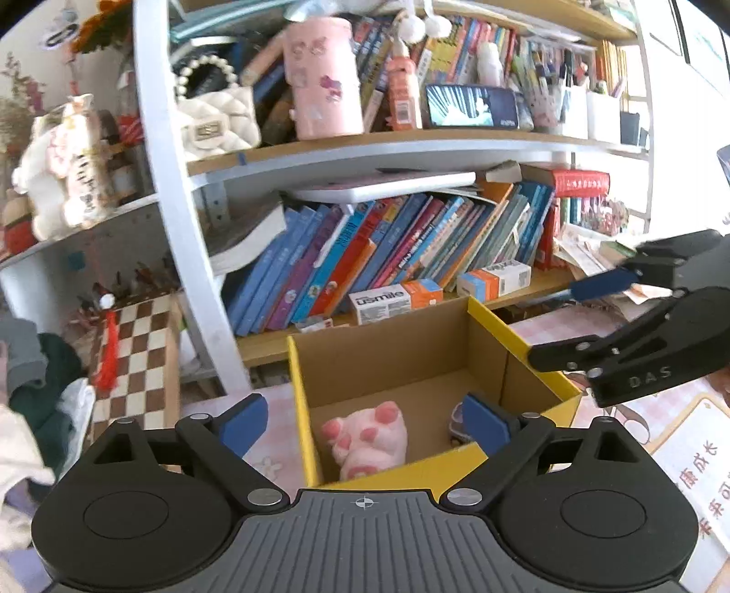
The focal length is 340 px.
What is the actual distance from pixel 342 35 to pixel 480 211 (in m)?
0.383

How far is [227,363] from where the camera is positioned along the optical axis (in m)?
0.464

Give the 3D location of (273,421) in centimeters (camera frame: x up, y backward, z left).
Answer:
(-14.4, -43.0, 12.3)

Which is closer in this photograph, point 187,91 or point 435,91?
point 187,91

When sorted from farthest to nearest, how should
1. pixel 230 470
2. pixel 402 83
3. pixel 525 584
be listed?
pixel 402 83
pixel 230 470
pixel 525 584

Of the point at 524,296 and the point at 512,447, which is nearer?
the point at 512,447

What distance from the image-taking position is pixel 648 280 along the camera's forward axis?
0.535 feet

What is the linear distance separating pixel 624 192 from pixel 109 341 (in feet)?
3.595

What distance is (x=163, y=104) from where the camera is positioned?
0.290 metres

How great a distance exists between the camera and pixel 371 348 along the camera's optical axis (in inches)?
16.73

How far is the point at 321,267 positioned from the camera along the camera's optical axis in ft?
1.755

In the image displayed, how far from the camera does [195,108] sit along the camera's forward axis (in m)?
0.323

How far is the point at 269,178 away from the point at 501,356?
53.7 cm

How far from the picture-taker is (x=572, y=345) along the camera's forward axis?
16.7 cm

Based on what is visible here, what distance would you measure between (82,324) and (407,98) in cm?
71.1

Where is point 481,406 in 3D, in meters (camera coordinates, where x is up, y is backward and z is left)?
(-0.035, -0.121, -0.044)

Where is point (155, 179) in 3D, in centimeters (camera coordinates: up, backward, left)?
(16.2, -32.8, 25.3)

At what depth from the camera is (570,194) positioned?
629 mm

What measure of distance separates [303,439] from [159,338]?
0.954 feet

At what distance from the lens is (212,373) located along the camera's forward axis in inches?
21.26

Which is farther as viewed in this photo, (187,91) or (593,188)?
(593,188)

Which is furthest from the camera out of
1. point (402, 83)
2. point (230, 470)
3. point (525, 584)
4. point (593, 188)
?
point (593, 188)

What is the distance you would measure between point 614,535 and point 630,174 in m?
0.912
